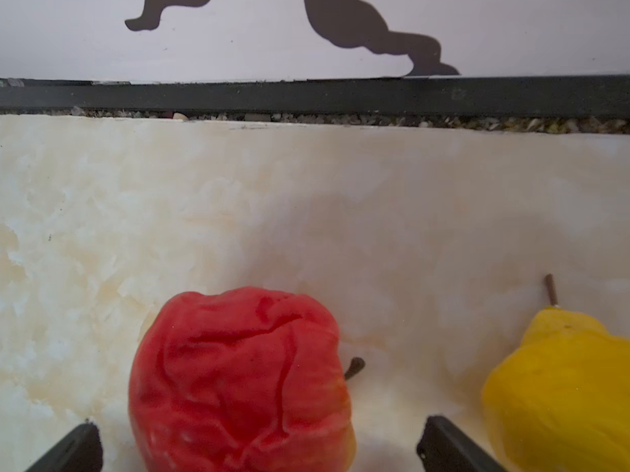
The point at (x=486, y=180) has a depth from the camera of 161 mm.
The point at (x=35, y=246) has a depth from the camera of 194 mm.
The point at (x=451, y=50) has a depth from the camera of 189 mm.
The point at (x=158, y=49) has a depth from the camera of 217 mm.
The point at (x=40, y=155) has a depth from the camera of 216 mm.
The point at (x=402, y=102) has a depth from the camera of 196 mm.
